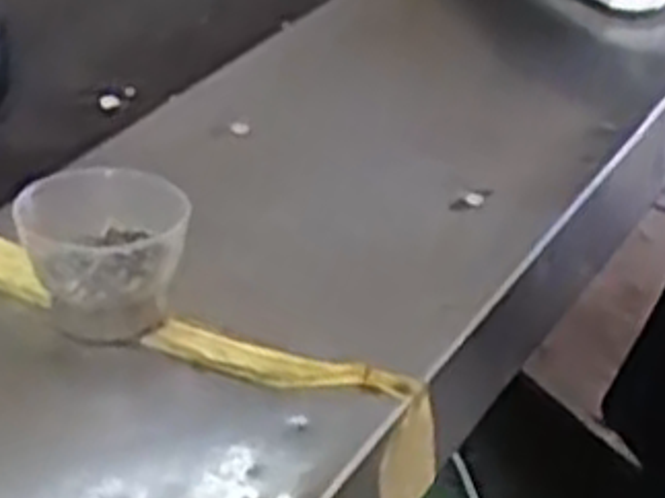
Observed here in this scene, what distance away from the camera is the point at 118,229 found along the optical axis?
58.6 centimetres

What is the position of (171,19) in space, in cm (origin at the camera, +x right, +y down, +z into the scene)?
(-9.9, -14.6, 93.5)

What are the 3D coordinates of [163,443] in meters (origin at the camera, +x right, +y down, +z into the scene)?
(-0.060, 0.071, 0.519)

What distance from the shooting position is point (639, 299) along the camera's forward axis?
1.515 meters

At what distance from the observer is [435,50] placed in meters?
0.787

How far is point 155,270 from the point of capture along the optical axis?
0.566 m

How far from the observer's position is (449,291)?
0.636 meters

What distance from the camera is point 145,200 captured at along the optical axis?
1.893ft

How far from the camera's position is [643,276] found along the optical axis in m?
1.554

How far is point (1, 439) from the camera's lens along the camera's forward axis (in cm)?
52.1

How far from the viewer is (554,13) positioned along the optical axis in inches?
34.37

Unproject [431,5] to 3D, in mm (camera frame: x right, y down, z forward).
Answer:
(60, -145, 841)
